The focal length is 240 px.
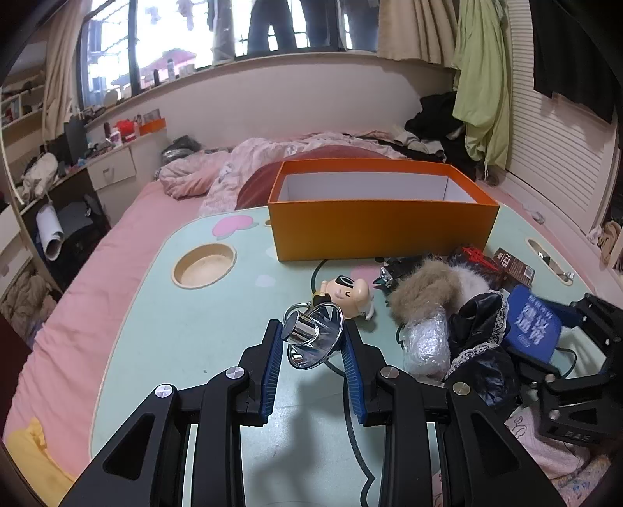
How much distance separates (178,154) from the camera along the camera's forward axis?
3.641 feet

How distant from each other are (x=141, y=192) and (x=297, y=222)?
4.116ft

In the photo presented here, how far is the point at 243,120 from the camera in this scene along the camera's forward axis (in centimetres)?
116.7

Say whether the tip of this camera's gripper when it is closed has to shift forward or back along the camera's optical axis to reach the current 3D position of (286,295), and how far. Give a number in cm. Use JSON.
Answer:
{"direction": "forward", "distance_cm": 6.8}

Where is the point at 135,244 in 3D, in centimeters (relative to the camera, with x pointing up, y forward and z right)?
(6.3, 60.6, -54.9)

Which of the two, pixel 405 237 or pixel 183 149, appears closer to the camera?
pixel 405 237

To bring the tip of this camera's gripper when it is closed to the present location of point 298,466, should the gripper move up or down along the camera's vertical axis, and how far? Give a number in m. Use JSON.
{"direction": "down", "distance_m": 0.074}

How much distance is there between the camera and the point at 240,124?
1180 mm

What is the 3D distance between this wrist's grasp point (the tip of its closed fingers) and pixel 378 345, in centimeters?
5.7

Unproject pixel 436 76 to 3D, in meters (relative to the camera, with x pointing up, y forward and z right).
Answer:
(1.073, 0.916, 0.714)

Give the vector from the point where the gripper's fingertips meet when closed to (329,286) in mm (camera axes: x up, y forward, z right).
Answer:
(20, 35, 13)

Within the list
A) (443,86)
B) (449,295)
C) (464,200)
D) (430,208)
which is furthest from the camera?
(443,86)

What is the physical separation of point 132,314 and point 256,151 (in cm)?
63.6

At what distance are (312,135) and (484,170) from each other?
909 millimetres

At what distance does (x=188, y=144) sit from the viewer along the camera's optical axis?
1.132 m

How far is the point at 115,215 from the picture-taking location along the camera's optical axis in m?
1.094

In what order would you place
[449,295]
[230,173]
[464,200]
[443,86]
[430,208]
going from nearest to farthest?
[449,295] < [430,208] < [464,200] < [230,173] < [443,86]

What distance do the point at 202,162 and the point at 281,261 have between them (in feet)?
3.029

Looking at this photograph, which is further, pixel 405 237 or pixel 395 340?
pixel 405 237

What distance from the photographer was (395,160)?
10.41 inches

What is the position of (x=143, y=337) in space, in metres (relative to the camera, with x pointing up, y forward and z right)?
(-0.063, 0.166, -0.146)

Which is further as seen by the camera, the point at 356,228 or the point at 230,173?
the point at 230,173

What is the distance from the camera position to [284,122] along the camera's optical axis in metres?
1.189

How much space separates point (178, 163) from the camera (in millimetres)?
905

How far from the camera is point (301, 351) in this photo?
108mm

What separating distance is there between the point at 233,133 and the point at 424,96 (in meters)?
1.135

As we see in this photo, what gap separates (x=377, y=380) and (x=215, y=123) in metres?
1.513
